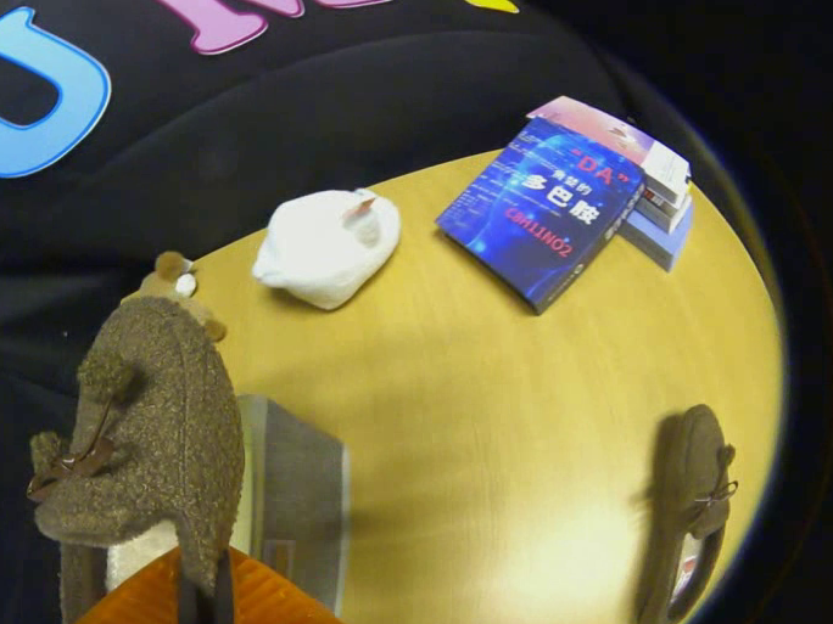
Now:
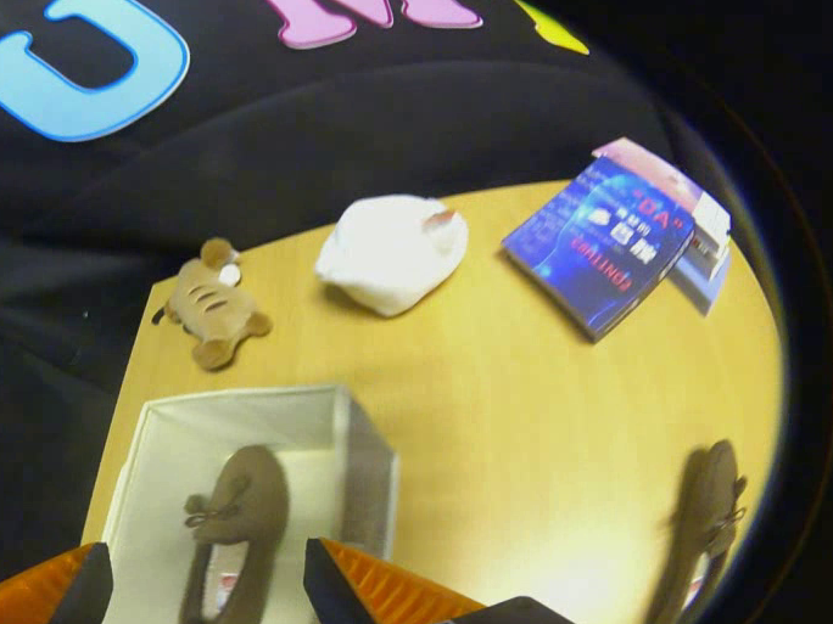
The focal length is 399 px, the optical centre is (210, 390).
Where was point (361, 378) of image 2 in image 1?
[308, 375]
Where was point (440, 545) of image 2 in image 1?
[396, 540]
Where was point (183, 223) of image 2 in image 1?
[139, 238]
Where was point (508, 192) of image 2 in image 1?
[446, 168]
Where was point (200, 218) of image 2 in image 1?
[154, 232]
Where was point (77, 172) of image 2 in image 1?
[28, 204]
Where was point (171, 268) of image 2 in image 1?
[135, 282]
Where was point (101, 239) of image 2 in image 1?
[64, 263]
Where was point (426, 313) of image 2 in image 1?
[367, 302]
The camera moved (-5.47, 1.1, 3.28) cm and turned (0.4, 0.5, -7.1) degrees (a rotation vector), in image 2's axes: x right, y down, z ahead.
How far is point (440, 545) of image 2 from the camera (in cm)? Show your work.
In image 1: (396, 540)
Lens distortion: too large to triangulate
Estimated depth ≈ 29.0 cm
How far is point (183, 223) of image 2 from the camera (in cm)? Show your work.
In image 1: (139, 238)
Lens distortion: too large to triangulate
Estimated depth ≈ 66.1 cm
